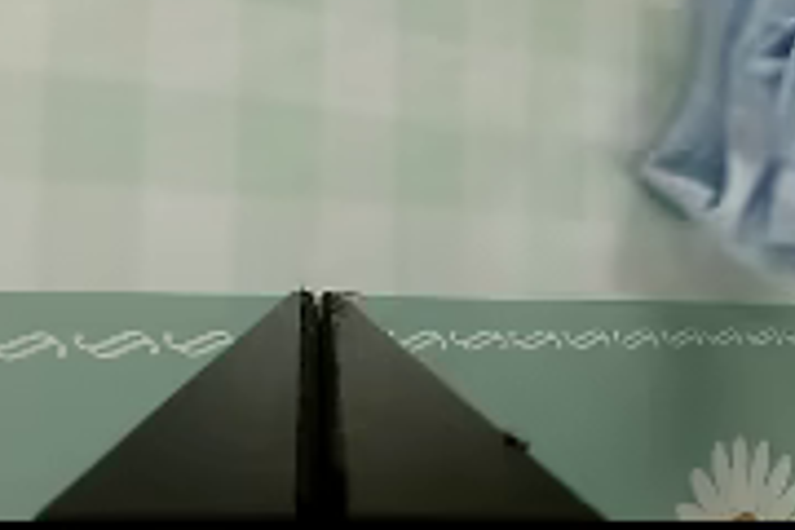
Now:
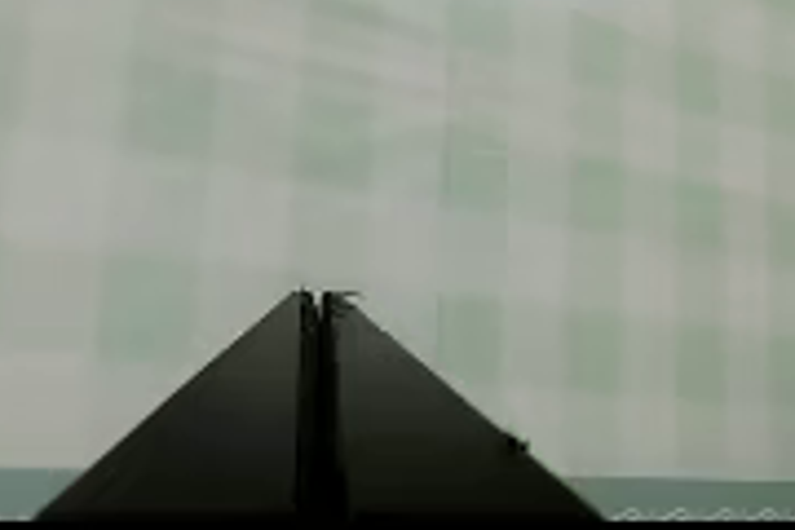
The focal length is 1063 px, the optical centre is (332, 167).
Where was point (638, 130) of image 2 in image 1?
out of view
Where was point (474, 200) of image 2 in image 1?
[430, 26]
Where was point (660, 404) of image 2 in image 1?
[612, 227]
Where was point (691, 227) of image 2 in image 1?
[648, 53]
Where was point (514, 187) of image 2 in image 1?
[471, 12]
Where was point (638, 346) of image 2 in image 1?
[592, 172]
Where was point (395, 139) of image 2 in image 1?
out of view
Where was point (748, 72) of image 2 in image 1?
out of view
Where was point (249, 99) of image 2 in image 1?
out of view
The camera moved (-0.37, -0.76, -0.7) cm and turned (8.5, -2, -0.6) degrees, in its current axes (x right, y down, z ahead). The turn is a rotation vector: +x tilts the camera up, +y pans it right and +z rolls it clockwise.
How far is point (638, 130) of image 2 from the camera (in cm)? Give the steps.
In image 1: out of view, so can't triangulate
Estimated depth ~ 56.0 cm
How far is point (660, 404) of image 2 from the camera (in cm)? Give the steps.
In image 1: (612, 227)
Lens distortion: small
Without the rotation = (612, 227) rotated by (-8.5, 2, 0.6) degrees = (657, 392)
Parallax in y = 392 - 404 = -12 px
Pixels from centre = 392 - 167 = 225 px
Depth = (focal length * move down - pixels from centre * move ahead) / parallax = (1063 * (-0.76) - 225 * (-0.7)) / (-12) = (-807.88 - (-157.5)) / (-12) = -650.38 / (-12) = 54.2 cm
